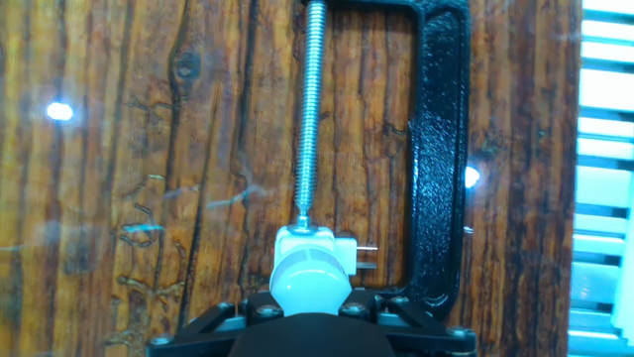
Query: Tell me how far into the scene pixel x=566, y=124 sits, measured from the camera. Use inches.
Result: 14.5
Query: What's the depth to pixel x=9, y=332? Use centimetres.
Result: 35.5
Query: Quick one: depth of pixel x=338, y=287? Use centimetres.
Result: 23.4
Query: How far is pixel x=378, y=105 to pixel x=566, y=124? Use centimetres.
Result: 15.4
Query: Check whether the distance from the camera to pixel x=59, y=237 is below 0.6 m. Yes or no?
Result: yes
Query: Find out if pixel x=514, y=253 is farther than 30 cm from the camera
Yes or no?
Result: yes
